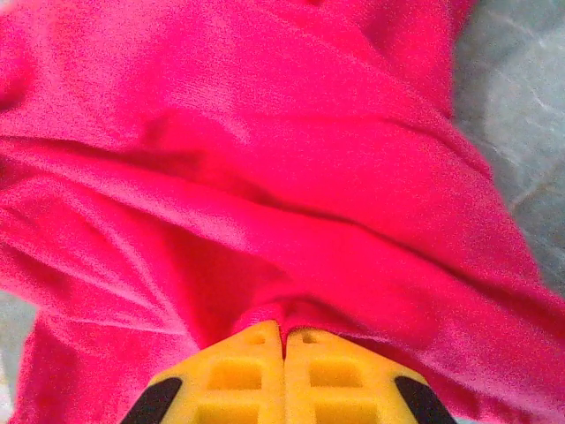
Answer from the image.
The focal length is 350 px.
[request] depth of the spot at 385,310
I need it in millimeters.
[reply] 88 millimeters
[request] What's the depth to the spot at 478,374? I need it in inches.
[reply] 3.5 inches
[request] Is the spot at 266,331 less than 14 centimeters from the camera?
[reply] yes
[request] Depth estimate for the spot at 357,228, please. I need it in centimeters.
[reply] 9.2 centimeters
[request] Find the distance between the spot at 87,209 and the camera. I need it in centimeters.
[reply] 11.7 centimeters
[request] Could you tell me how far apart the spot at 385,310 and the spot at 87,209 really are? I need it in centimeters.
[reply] 10.1 centimeters
